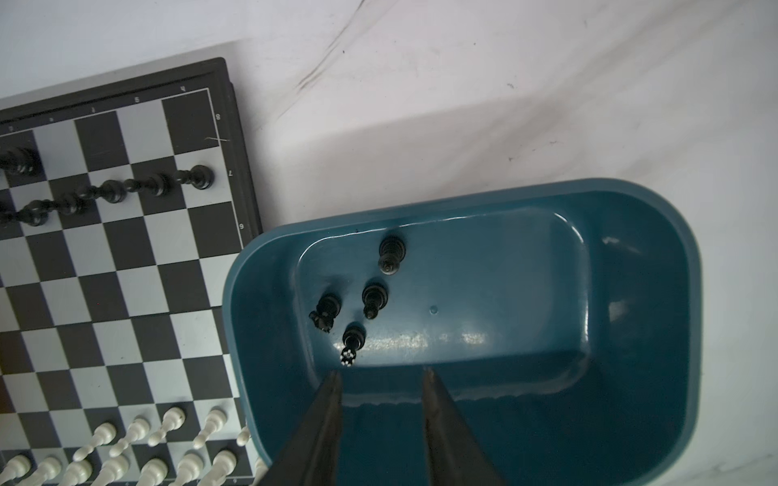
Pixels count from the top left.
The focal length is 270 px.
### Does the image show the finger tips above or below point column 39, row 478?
above

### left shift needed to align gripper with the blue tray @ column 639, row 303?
no

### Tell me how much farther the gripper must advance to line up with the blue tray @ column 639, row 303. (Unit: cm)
6 cm

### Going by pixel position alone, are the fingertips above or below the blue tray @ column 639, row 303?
below

